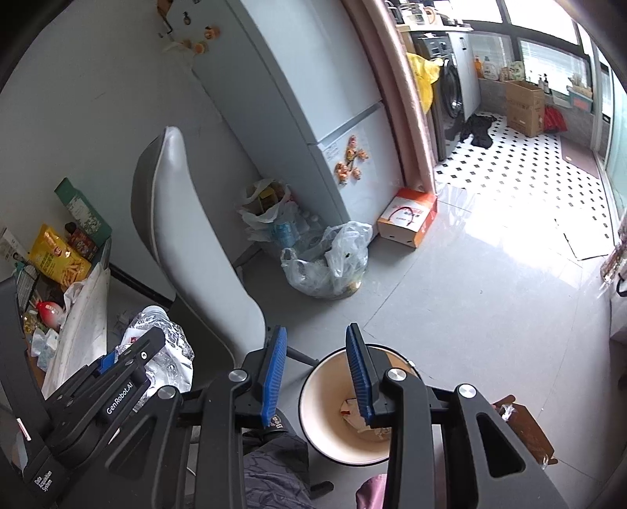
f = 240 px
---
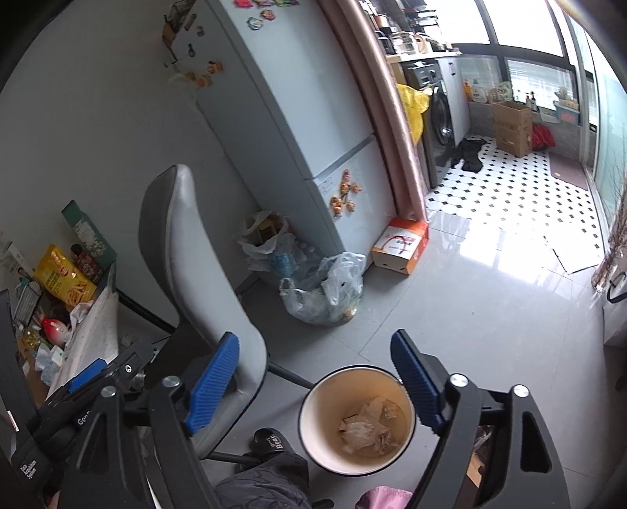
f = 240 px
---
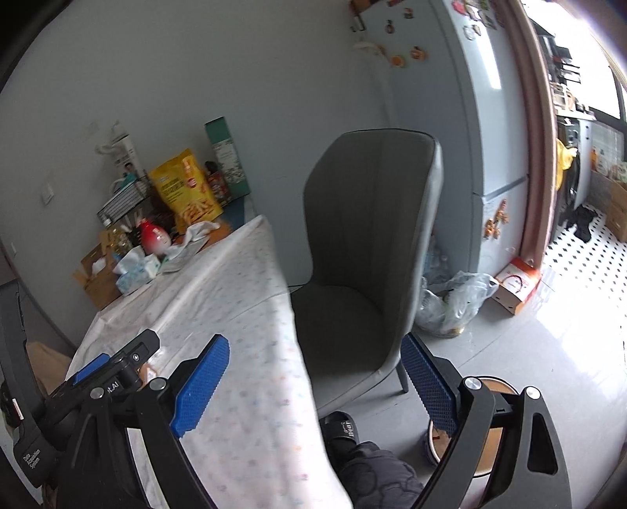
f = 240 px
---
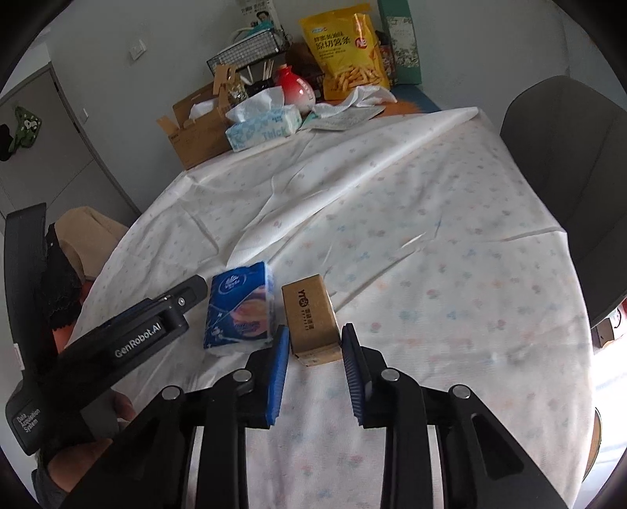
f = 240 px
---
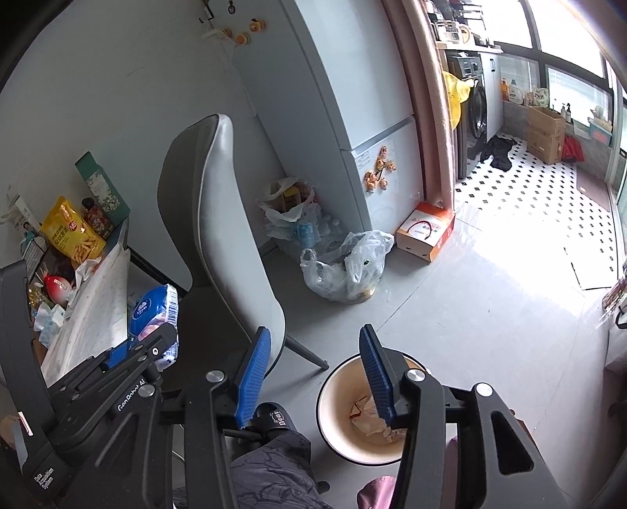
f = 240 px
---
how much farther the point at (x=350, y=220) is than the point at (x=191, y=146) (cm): 58
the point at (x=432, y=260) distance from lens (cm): 103
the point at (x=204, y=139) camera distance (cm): 32
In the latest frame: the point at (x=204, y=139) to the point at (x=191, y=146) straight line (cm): 19
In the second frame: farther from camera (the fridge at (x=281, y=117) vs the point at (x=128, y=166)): point at (x=128, y=166)
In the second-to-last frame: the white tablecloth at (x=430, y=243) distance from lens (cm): 18
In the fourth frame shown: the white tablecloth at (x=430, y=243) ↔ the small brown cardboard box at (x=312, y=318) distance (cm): 12
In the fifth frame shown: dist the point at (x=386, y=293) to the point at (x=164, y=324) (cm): 96
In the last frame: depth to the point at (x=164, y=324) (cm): 16
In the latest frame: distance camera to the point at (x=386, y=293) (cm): 101
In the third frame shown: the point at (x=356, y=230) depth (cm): 63
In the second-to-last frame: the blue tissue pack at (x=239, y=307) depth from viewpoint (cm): 17
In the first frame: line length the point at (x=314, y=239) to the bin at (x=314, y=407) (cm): 73
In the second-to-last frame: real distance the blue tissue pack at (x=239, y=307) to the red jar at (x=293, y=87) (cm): 53
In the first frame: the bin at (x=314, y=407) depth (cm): 45
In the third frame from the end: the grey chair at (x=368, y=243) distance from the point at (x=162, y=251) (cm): 64
